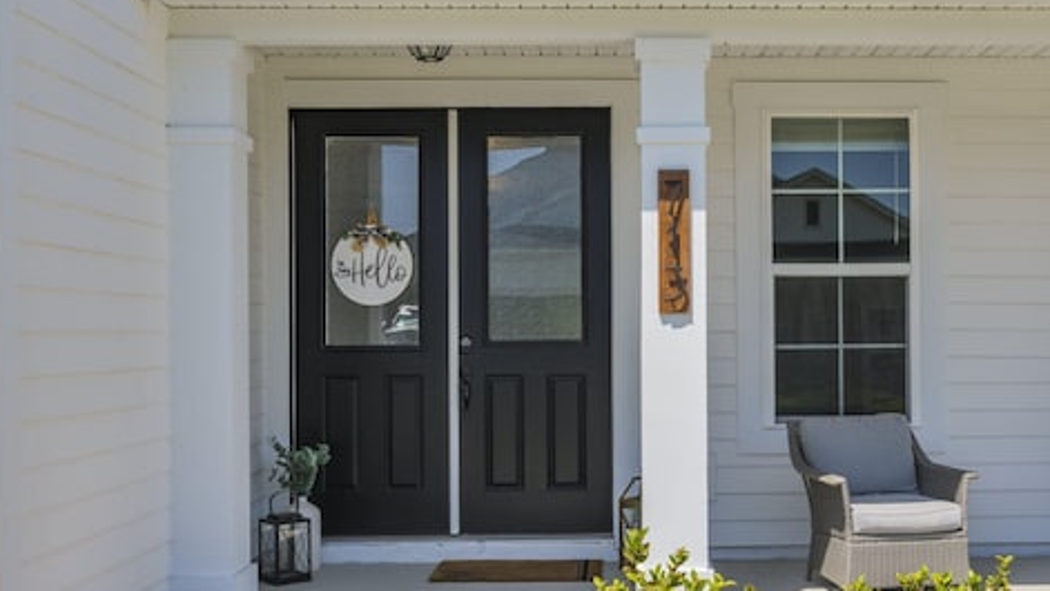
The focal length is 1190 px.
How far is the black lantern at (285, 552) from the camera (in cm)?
596.1
